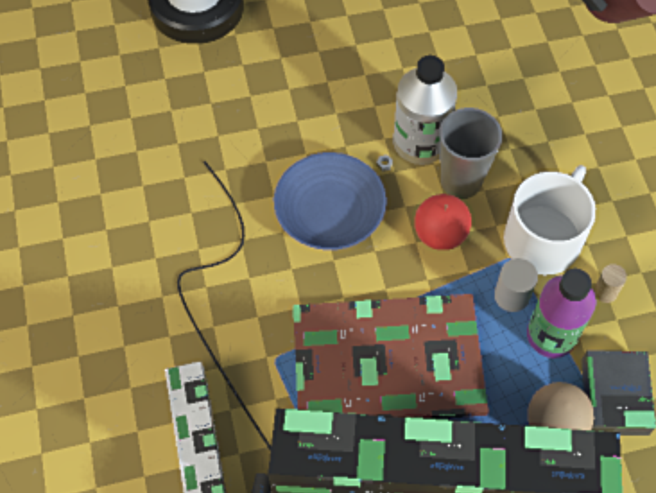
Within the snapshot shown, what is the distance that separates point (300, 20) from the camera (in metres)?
1.33

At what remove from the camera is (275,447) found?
892 mm

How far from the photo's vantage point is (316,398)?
43.14 inches

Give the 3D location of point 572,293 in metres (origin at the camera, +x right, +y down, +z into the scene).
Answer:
(0.238, 0.045, 1.014)

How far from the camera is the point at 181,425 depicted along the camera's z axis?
104.9 cm

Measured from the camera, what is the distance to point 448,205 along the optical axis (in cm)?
114.6

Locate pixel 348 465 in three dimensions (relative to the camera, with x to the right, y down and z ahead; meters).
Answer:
(0.017, 0.182, 0.884)

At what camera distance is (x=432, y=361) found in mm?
1113

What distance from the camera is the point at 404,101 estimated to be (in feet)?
3.78

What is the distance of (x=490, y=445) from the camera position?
2.921 ft

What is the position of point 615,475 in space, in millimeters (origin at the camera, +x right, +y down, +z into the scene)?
(242, 193, 877)

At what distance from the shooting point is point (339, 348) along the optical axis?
1121 millimetres
